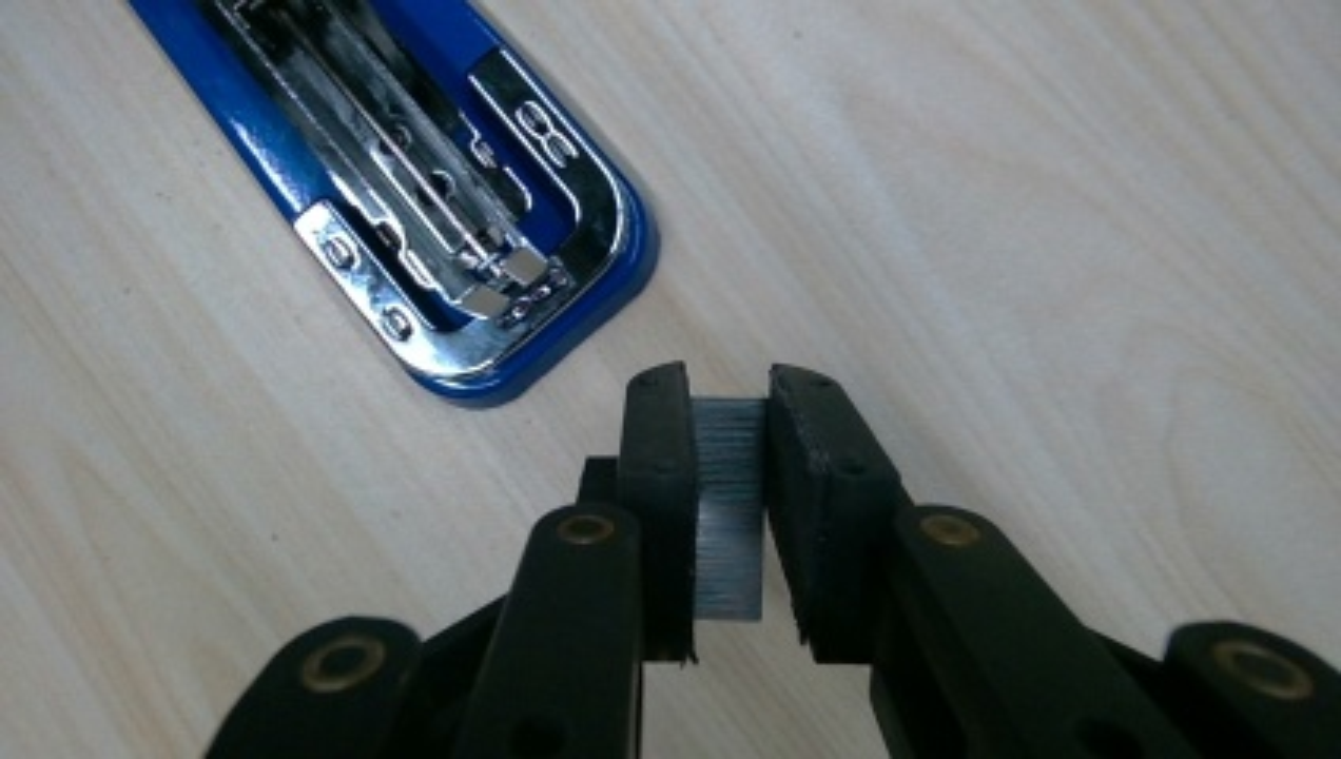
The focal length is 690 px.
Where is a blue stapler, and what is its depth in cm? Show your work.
Pixel: (460, 203)
Opposite edges: (291, 224), (506, 47)
Size in pixels = sqrt((506 - 291)^2 + (224 - 47)^2) = 278 px
Actual size ≈ 5.3 cm
Distance = focal length * actual size / size in pixels = 690 * 5.3 / 278 = 13.2 cm
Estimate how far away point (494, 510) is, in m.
0.142
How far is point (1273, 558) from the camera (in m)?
0.135
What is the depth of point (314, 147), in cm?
13.0
